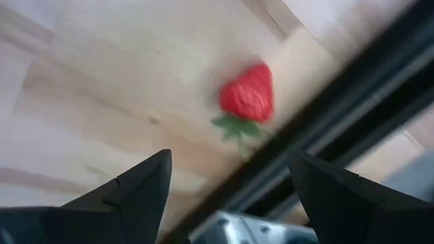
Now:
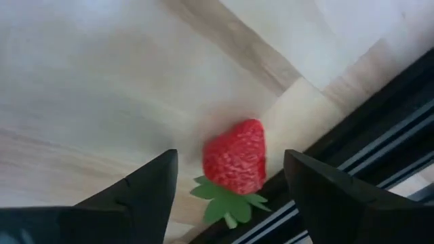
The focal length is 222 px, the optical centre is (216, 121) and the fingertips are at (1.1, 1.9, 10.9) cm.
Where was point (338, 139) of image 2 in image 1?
[336, 88]
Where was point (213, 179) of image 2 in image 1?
[231, 111]
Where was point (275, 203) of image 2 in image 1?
[284, 136]
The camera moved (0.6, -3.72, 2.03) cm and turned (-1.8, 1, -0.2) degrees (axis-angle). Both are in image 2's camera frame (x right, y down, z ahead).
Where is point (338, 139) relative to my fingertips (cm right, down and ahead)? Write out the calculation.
Same point in image 1: (336, 88)
Lens distortion: small
With the camera's turn undone = (336, 88) rotated by (1.8, -1, 0.2) degrees = (332, 82)
Disparity in y = 82 − 139 = -57 px
Pixels from centre = 82 − 121 = -39 px
Depth = (focal length × move down − pixels from centre × move ahead) / disparity = (222 × (-3.72) − (-39) × 2.03) / (-57) = (-825.84 − (-79.17)) / (-57) = -746.67 / (-57) = 13.1 cm
Right of the camera = (x − centre x) × depth / focal length = (338 − 216) × 13.1 / 222 = 7.2 cm
Down from the camera = (y − centre y) × depth / focal length = (139 − 121) × 13.1 / 222 = 1.1 cm
Offset = (right, down, depth) − fingertips = (7.2, 1.1, 13.1) − (1.1, 1.9, 10.9) = (6.1, -0.8, 2.2) cm
If I closed now, would that point be between the fingertips? no
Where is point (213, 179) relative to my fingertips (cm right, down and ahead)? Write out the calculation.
Same point in image 1: (231, 111)
Lens distortion: small
With the camera's turn undone = (231, 111) rotated by (1.8, -1, 0.2) degrees = (227, 104)
Disparity in y = 104 − 179 = -75 px
Pixels from centre = 104 − 121 = -17 px
Depth = (focal length × move down − pixels from centre × move ahead) / disparity = (222 × (-3.72) − (-17) × 2.03) / (-75) = (-825.84 − (-34.51)) / (-75) = -791.33 / (-75) = 10.6 cm
Right of the camera = (x − centre x) × depth / focal length = (213 − 216) × 10.6 / 222 = -0.1 cm
Down from the camera = (y − centre y) × depth / focal length = (179 − 121) × 10.6 / 222 = 2.8 cm
Offset = (right, down, depth) − fingertips = (-0.1, 2.8, 10.6) − (1.1, 1.9, 10.9) = (-1.2, 0.9, -0.3) cm
If I closed now, would that point be between the fingertips? yes
